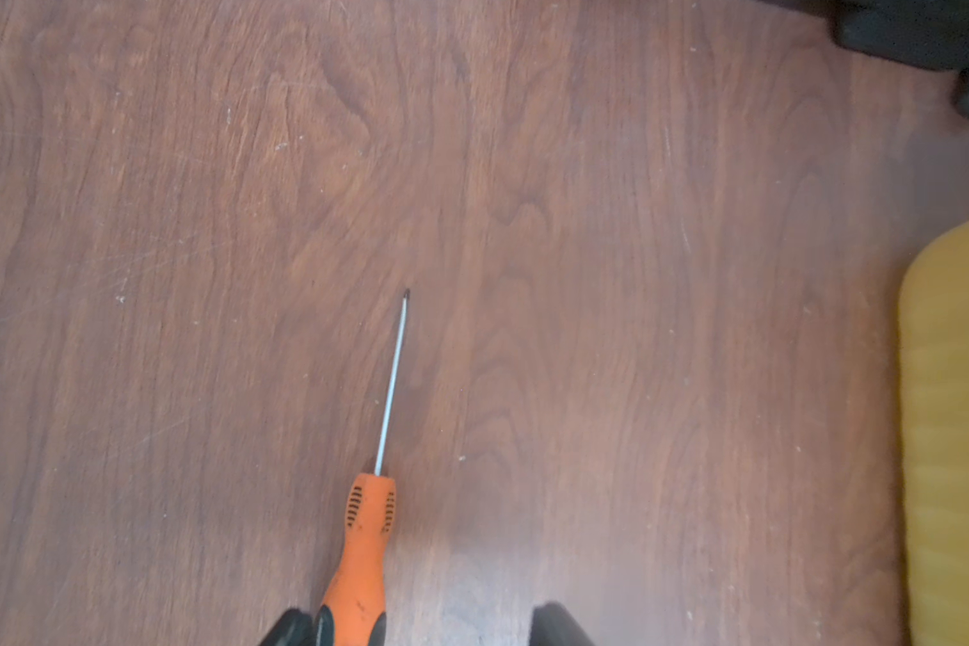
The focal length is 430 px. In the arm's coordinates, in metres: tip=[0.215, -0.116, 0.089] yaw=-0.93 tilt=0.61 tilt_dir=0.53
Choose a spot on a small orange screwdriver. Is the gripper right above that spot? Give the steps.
Small orange screwdriver: at (360, 580)
Going straight down, the gripper lands at: (412, 537)
Error right in the image ≈ -0.020 m
Error up in the image ≈ -0.010 m
Image right, in the arm's axes = (cos(yaw), sin(yaw)) = (cos(-0.93), sin(-0.93)) = (0.598, -0.802)
Image up, in the arm's axes = (-sin(yaw), cos(yaw)) = (0.802, 0.598)
Move = error right × image right + error up × image up = -0.020 × (0.598, -0.802) + (-0.010) × (0.802, 0.598) = (-0.020, 0.010) m
New position = tip + move = (0.215, -0.116) + (-0.020, 0.010) = (0.195, -0.106) m
Distance to move = √((-0.020)² + 0.010²) = 0.022 m
Lined up (within 0.02 m)? 0.022 ≥ 0.02, so no
